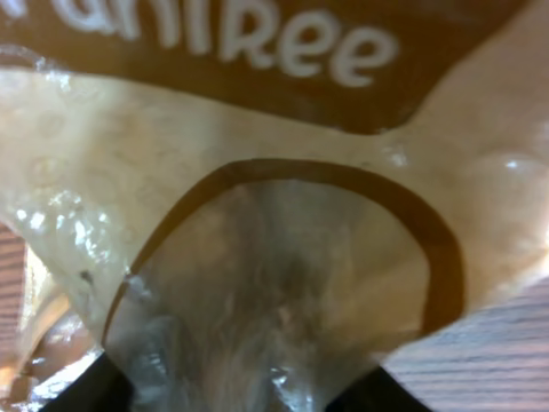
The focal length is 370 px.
Give me the depth of pixel 467,172. Measure in centimeters. Round it. Return JSON.
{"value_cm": 9}

What distance is pixel 450,350 from the camera at? Measure in centimeters. Round it. Return JSON.
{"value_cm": 10}

Pixel 467,172 from pixel 46,340, distance? Measure in centimeters. Round it. Return JSON.
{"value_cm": 15}

